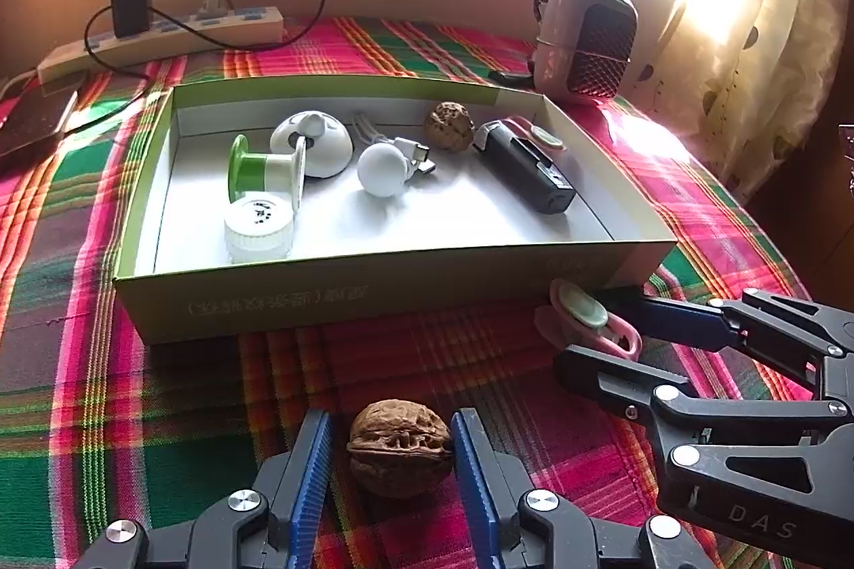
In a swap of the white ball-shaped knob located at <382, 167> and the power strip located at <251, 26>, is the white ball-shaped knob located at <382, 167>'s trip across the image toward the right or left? left
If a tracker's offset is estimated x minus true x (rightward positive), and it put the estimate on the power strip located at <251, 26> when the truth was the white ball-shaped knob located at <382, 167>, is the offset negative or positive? negative
